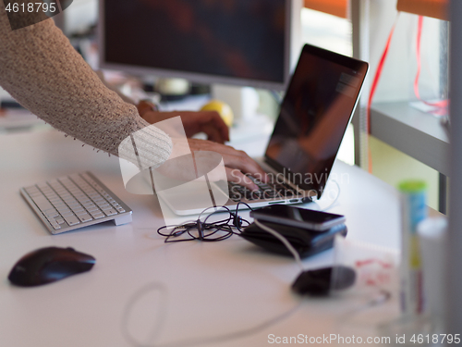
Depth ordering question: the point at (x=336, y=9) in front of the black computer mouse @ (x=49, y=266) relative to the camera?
no
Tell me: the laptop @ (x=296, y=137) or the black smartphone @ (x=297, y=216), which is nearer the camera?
The black smartphone is closer.
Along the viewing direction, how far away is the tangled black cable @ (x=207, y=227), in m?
Somewhere near 1.037 metres.
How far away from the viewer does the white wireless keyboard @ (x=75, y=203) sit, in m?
1.120 metres or so.
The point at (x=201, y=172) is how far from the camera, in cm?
The depth is 113.4 centimetres.
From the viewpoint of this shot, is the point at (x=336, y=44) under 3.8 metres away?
yes
